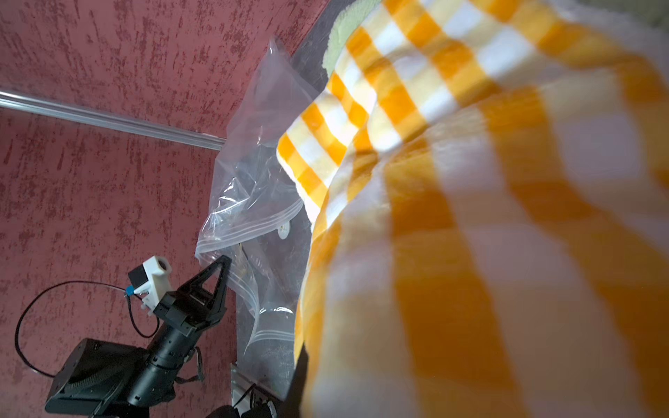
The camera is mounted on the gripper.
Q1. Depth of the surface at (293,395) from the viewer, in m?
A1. 0.063 meters

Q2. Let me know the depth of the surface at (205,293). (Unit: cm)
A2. 37.7 centimeters

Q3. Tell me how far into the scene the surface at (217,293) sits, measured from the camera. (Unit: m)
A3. 0.372 meters

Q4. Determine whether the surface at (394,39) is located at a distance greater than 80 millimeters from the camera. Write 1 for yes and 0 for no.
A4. 1

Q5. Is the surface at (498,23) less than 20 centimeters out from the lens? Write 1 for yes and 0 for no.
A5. 1

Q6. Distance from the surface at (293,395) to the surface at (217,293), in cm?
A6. 36.2 centimeters

